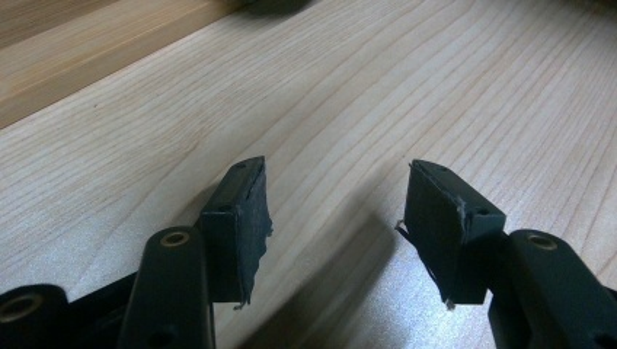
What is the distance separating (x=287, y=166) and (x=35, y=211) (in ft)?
0.266

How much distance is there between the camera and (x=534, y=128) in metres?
0.139

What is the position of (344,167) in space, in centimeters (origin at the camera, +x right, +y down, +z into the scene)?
(1.4, -0.2, 11.9)

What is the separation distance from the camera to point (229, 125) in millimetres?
119

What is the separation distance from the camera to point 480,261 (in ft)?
0.229

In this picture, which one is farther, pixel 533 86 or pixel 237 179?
pixel 533 86

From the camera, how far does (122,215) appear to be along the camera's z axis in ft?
0.331

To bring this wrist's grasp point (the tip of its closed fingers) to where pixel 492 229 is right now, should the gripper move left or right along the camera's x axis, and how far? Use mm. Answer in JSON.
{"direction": "right", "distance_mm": 30}

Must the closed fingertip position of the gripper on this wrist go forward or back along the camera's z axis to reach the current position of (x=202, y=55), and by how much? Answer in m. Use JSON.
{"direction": "forward", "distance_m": 0.018}

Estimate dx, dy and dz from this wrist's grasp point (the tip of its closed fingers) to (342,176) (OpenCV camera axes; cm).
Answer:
(0.3, -0.6, 0.5)

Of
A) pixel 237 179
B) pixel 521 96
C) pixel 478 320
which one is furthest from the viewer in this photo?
pixel 521 96

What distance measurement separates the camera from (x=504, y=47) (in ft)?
0.518

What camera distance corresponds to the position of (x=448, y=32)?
157 mm

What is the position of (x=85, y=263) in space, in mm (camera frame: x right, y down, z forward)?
(-67, 27, 94)

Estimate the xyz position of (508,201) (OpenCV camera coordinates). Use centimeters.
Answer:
(7.9, 1.1, 12.3)

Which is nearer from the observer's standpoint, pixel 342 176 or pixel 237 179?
pixel 237 179

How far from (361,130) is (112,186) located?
3.63 inches

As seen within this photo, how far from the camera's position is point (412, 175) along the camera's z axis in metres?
0.089

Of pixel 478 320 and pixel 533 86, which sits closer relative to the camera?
pixel 478 320

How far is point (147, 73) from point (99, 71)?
1.6 centimetres

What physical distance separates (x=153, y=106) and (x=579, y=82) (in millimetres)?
197

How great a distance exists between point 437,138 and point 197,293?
0.365 feet

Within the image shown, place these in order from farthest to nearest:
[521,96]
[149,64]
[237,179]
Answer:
[521,96] → [149,64] → [237,179]

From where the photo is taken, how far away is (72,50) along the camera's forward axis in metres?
0.110

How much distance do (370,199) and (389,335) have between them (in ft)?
0.146

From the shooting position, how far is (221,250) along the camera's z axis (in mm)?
69

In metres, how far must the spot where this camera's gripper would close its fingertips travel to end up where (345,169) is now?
0.011
